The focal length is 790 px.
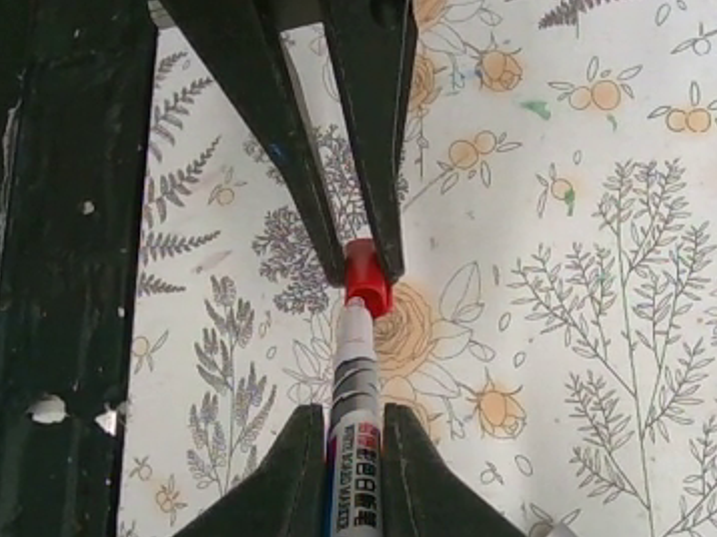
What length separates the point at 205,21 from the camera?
17.3 centimetres

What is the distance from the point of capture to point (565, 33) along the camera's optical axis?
0.328 m

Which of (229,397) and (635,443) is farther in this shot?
(229,397)

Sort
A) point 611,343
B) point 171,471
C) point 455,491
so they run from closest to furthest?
1. point 455,491
2. point 611,343
3. point 171,471

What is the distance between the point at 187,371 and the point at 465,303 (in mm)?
117

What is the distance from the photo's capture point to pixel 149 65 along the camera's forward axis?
0.369 m

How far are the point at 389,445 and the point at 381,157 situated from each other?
0.093m

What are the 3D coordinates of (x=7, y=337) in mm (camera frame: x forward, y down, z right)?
(346, 31, -155)

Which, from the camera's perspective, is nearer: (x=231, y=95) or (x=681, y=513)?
(x=231, y=95)

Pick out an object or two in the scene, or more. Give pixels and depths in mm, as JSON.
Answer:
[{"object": "marker", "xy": [349, 533], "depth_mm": 111}]

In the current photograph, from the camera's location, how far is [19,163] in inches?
14.50

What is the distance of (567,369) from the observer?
292mm

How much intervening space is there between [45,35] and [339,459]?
0.325 meters

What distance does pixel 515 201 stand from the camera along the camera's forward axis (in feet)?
1.030

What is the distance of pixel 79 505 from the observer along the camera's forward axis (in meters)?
0.320

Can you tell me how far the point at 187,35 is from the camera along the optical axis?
0.176m

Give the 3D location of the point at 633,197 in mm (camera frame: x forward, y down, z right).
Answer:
(305, -27, 106)

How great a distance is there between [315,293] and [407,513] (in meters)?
0.230
